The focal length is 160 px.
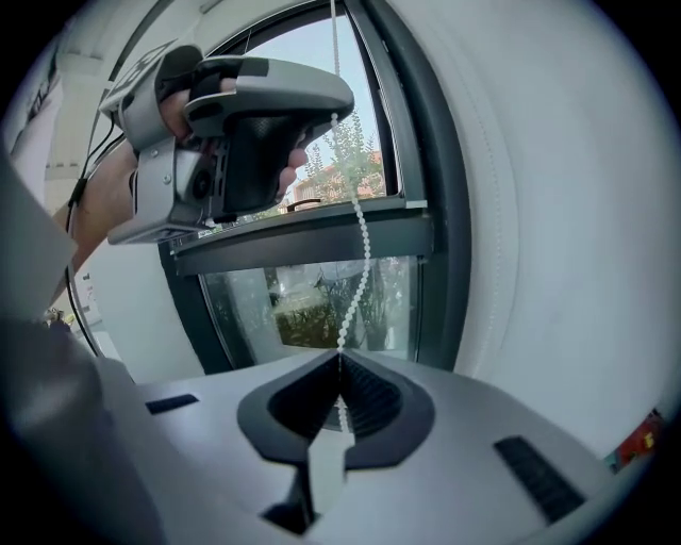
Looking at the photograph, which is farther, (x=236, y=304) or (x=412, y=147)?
(x=236, y=304)

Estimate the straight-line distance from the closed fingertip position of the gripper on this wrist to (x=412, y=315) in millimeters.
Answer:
357

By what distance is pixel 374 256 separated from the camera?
10.55 inches

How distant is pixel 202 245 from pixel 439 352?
1.870ft

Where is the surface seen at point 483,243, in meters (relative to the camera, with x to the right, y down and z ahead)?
(0.170, -0.031, 0.156)

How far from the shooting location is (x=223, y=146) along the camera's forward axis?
3.43 inches

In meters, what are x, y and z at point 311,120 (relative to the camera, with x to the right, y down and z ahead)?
(-0.023, -0.113, 0.096)

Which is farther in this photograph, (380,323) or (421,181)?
(380,323)

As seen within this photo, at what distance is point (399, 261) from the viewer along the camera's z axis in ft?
1.275

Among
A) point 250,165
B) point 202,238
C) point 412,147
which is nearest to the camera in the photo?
point 250,165

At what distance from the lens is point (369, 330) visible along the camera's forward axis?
0.471 metres

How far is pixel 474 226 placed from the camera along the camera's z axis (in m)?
0.171

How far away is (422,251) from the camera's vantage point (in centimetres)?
24.9

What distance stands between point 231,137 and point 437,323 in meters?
0.346

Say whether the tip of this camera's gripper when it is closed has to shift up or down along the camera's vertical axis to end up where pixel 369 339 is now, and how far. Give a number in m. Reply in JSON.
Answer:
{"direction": "down", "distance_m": 0.168}

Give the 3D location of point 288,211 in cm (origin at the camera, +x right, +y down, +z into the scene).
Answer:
(-18.0, -19.7, 51.7)

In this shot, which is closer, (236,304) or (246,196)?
(246,196)

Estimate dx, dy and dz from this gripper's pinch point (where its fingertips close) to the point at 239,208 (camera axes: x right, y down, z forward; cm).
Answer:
(-7.2, -10.0, 0.2)

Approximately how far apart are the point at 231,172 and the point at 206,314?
653 millimetres

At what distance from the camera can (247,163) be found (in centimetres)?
9.7

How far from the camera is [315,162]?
439mm

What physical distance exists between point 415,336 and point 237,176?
465 millimetres

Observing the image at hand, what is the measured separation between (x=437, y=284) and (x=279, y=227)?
0.294 m

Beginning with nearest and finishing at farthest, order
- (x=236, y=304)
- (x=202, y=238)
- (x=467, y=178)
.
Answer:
(x=467, y=178)
(x=202, y=238)
(x=236, y=304)

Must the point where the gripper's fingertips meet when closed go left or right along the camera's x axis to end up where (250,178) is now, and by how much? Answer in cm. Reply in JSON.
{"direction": "left", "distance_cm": 6.1}

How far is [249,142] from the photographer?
91 millimetres

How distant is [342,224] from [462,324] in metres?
0.249
